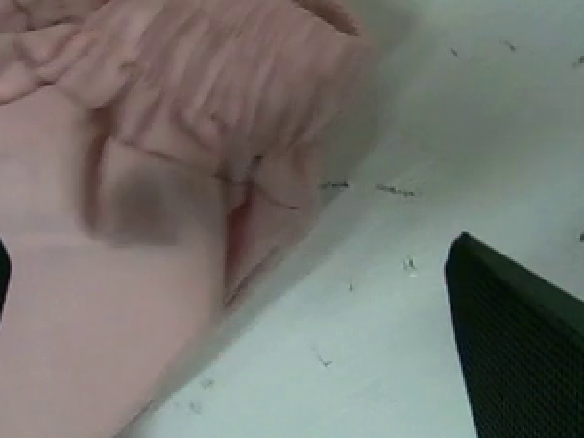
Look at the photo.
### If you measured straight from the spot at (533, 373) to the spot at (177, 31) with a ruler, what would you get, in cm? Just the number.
10.7

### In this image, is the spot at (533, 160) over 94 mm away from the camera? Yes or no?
Yes

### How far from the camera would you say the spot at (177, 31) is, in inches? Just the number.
6.7

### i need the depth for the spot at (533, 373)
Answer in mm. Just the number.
108

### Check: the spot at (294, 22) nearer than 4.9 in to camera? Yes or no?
No

